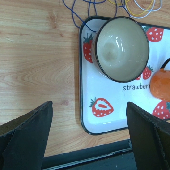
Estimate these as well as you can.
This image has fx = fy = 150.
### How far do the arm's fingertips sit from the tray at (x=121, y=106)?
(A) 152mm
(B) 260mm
(B)

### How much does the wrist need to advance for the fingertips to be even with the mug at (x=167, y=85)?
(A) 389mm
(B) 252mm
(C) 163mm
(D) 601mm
(C)

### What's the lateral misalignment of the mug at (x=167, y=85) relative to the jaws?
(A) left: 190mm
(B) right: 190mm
(B)

